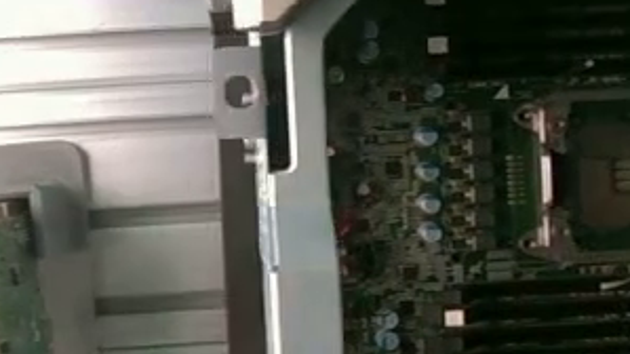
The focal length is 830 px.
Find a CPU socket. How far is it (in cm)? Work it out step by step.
Position in the image: (628, 159)
Opposite edges: (620, 89), (626, 259)
Size in the image = √((626 - 620)² + (259 - 89)²) = 170 px
Real size ≈ 7.5 cm
Distance = focal length × real size / size in the image = 830 × 7.5 / 170 = 36.6 cm
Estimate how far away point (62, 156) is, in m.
0.371
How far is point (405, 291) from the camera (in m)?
0.363
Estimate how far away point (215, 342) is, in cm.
37.8
